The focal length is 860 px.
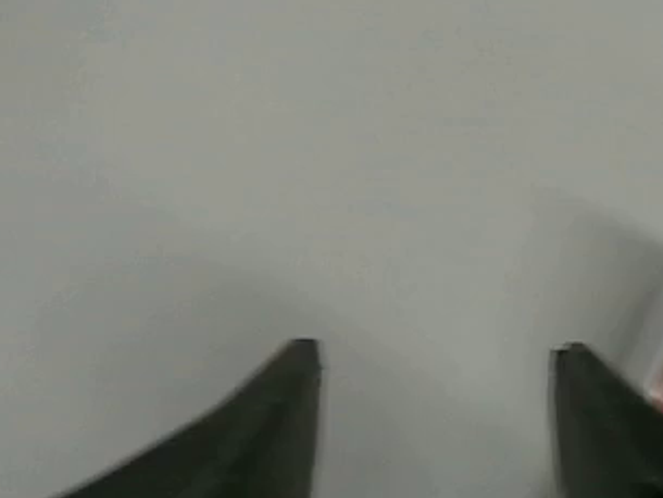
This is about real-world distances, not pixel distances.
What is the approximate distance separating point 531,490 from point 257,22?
0.25 m

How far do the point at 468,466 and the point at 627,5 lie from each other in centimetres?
22.7

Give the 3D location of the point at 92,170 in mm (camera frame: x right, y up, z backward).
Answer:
(-108, 36, -410)

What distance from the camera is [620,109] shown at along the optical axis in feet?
1.25

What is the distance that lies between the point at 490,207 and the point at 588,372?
10.36 inches

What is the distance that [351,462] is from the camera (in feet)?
1.18

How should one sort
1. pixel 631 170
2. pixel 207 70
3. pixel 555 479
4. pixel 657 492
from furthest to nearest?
pixel 207 70 → pixel 631 170 → pixel 555 479 → pixel 657 492

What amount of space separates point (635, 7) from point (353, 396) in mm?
225

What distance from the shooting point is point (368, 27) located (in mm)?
409

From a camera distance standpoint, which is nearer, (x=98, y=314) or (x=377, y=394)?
(x=377, y=394)

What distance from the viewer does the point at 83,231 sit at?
40.3 centimetres

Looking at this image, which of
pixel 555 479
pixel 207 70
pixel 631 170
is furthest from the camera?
pixel 207 70

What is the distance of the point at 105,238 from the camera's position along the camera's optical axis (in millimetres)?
401

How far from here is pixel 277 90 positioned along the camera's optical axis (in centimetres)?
40.8

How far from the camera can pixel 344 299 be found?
14.89 inches

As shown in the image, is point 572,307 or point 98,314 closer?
point 572,307

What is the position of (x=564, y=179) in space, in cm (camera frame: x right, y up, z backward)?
(10.5, 3.1, -37.6)

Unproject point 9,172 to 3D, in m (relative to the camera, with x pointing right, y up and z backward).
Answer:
(-0.146, 0.035, -0.416)

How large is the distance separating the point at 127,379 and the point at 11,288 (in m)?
0.07

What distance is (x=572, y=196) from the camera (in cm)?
37.4

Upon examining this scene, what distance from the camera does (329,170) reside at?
0.39 m

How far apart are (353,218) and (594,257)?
0.357 ft

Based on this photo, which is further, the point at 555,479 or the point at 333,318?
the point at 333,318
